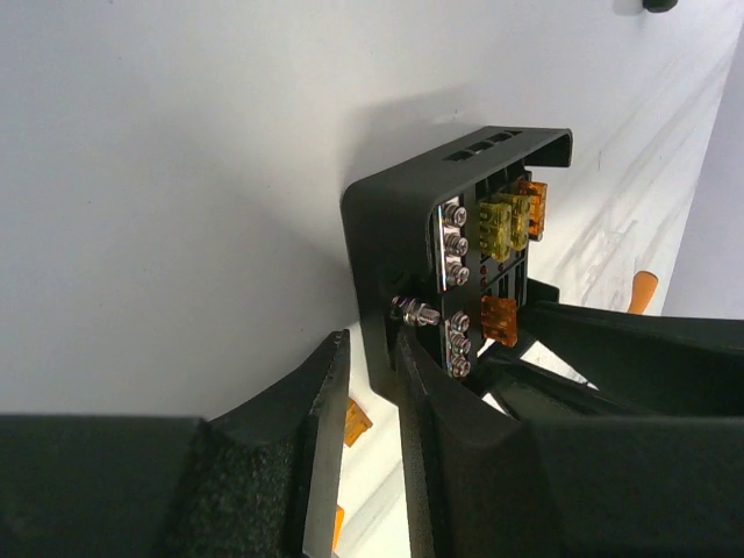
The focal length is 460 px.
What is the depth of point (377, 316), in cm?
14.5
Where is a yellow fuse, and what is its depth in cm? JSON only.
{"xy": [520, 202], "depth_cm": 14.9}
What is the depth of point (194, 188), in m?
0.102
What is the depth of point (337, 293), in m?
0.145
